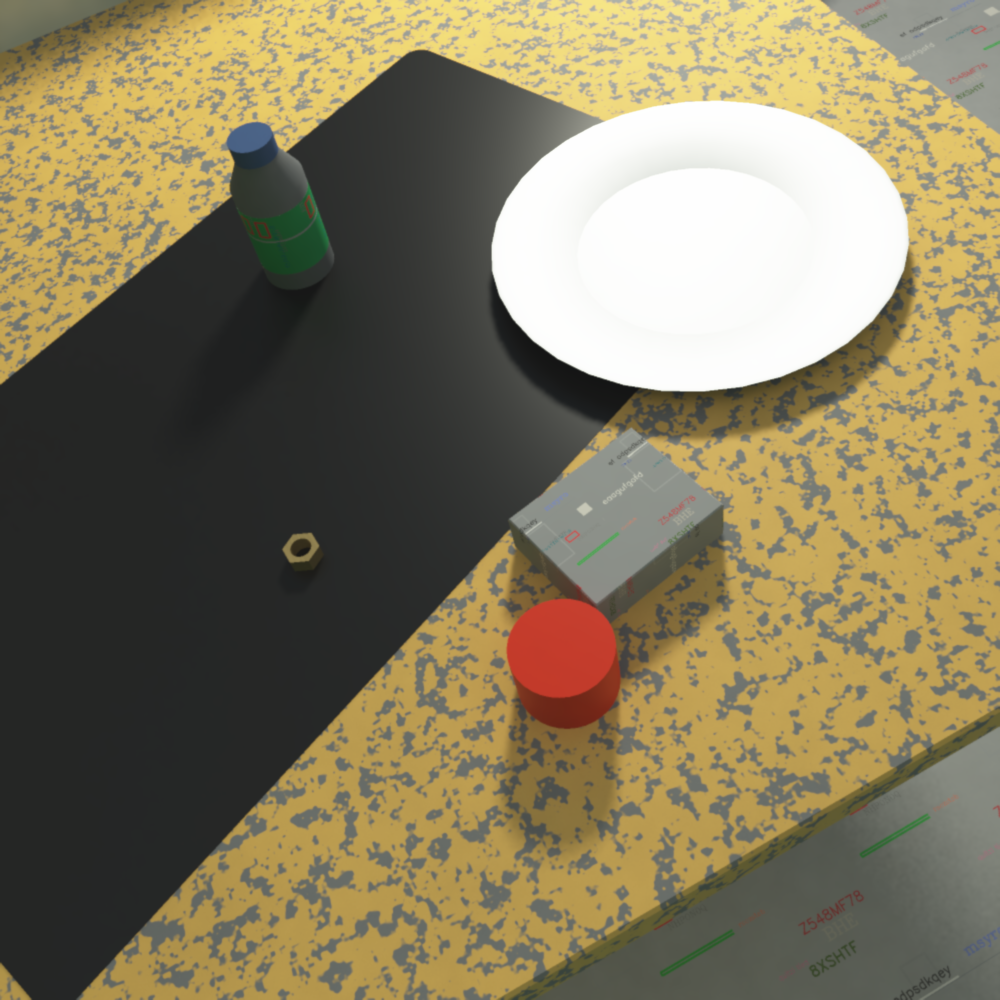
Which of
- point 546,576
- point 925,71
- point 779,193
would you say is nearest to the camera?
point 546,576

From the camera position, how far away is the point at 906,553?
618mm

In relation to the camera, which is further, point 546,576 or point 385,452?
point 385,452

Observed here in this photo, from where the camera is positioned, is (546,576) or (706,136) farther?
(706,136)

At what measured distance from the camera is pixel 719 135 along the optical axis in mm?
811

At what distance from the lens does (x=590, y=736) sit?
586 mm

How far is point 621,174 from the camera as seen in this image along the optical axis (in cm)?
81.0

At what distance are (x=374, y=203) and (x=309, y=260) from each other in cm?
8.6

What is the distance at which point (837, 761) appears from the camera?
0.560 m

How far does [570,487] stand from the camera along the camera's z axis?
2.094ft

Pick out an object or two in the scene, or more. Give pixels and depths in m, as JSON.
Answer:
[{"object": "bottle", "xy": [277, 209], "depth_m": 0.746}, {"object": "plate", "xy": [700, 246], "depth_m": 0.763}]

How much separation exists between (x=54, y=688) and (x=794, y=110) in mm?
635

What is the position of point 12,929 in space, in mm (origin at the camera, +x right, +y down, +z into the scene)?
(-244, 215, 573)

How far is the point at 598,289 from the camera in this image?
75.5cm

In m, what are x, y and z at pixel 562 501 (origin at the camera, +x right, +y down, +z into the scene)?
(0.035, 0.001, 0.634)

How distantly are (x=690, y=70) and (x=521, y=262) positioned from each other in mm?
241

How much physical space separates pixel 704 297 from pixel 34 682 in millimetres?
469

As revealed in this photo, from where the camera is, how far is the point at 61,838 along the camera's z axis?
1.958 ft
